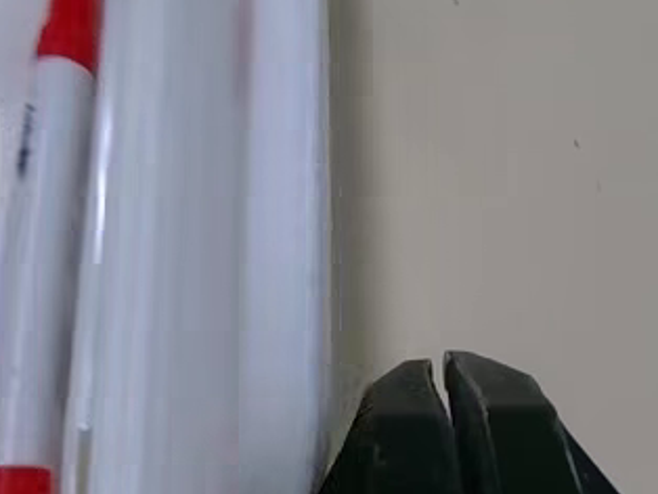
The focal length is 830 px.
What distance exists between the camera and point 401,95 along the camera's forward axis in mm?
214

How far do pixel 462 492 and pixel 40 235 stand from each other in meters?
0.122

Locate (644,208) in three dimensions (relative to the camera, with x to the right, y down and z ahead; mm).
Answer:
(83, -10, 216)

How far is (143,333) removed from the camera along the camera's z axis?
15.7cm

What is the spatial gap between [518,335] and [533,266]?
0.019 m

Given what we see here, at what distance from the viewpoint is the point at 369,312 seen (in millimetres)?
189

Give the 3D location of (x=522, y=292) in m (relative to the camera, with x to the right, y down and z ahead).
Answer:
(0.047, 0.011, 0.199)

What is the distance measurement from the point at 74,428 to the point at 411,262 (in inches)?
3.32

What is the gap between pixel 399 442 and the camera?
73mm

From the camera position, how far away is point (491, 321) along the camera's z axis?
19.5 centimetres

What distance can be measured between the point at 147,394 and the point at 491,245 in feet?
0.307

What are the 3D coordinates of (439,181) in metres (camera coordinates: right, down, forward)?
(0.027, -0.016, 0.206)

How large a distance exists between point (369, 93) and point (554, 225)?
5.7 cm

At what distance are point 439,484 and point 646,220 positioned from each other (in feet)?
0.544

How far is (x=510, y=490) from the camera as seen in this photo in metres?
0.066

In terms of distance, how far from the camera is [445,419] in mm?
77

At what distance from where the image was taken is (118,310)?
0.161 metres

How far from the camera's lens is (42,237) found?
0.167 m
